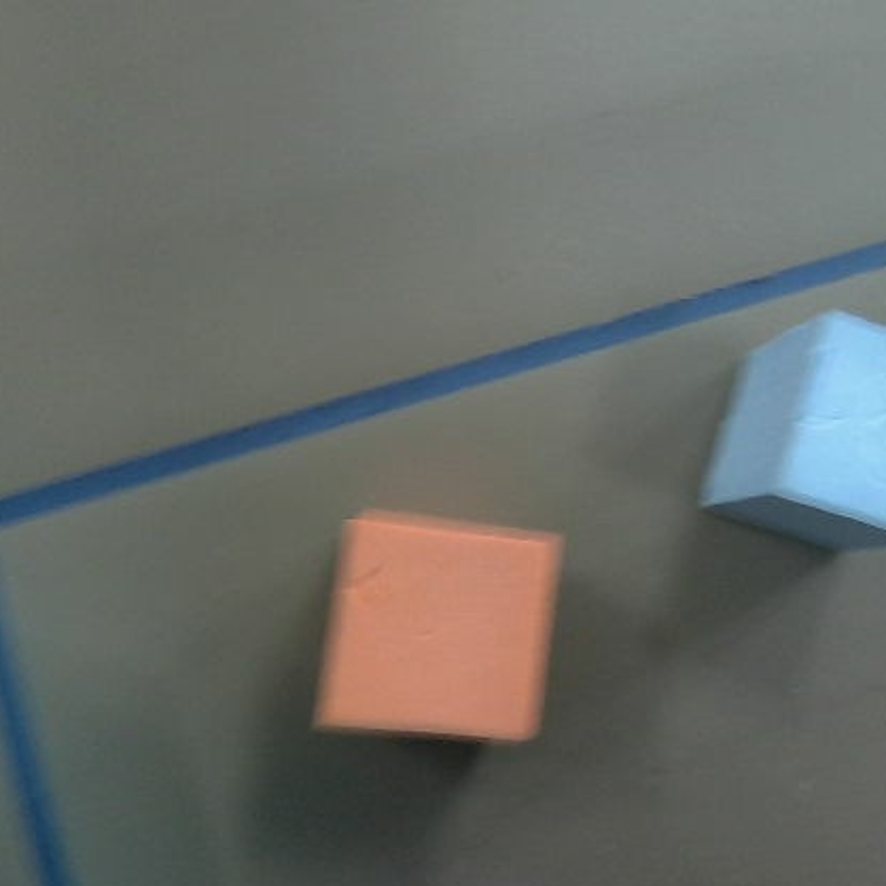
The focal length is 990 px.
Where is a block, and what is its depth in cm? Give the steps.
Pixel: (846, 439)
Edges: (817, 544), (882, 326)
Size in the image = √((882 - 817)² + (544 - 326)²) = 227 px
True size ≈ 7.9 cm
Depth = focal length · true size / size in the image = 990 · 7.9 / 227 = 34.5 cm
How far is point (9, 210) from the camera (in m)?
0.344
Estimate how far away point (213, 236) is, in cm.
35.2
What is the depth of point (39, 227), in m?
0.345
